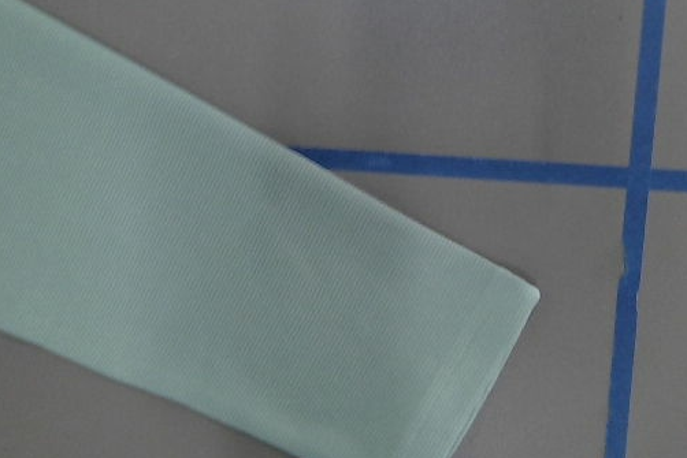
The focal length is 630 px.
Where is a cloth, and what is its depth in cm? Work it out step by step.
Pixel: (136, 233)
Opposite edges: (109, 376), (247, 127)
Span in the image = sqrt((247 - 109)^2 + (376 - 127)^2) = 285 px
Physical span: about 14.1 cm
Distance from the camera = focal length * physical span / span in the image = 630 * 14.1 / 285 = 31.2 cm
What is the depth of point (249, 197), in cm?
30.6
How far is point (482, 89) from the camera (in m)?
0.297
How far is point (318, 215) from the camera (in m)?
0.304
